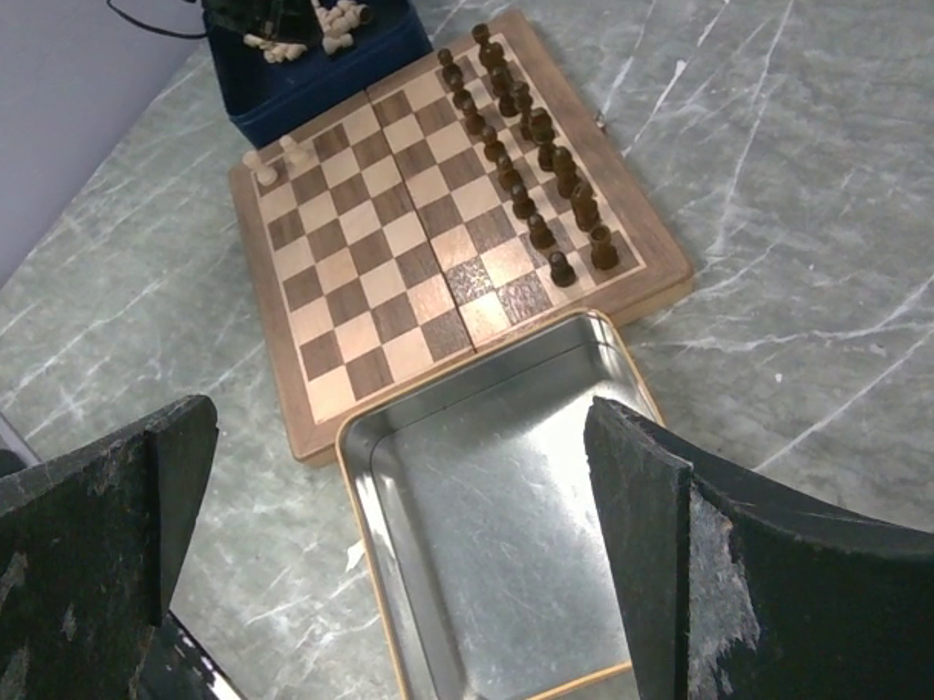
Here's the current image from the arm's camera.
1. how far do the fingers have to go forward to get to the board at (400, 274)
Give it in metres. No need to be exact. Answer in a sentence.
Only counting the approach direction, the board at (400, 274) is forward of the fingertip plane by 0.26 m.
